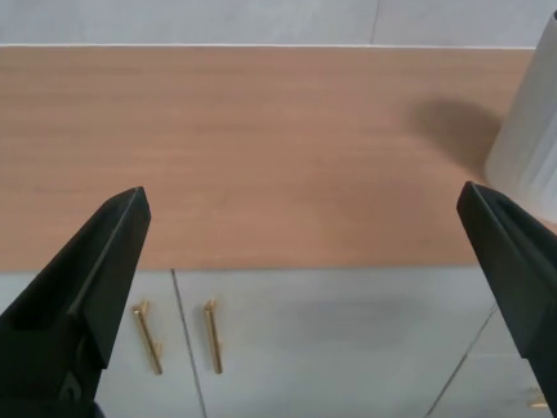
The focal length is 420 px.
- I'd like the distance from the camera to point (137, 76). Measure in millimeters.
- That's 739 millimeters.
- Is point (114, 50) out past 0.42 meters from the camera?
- yep
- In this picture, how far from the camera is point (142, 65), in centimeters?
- About 78.2 centimeters from the camera.
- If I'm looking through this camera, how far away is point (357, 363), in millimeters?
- Roughly 619 millimeters from the viewpoint.
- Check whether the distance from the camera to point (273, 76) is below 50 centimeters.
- nope
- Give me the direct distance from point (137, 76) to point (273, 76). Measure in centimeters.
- Estimated: 24.3 centimeters.
